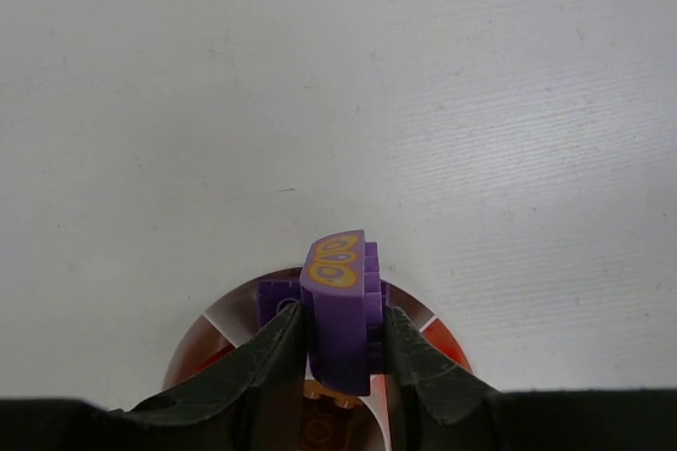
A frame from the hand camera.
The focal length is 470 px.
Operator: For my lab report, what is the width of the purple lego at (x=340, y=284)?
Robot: 2.1 centimetres
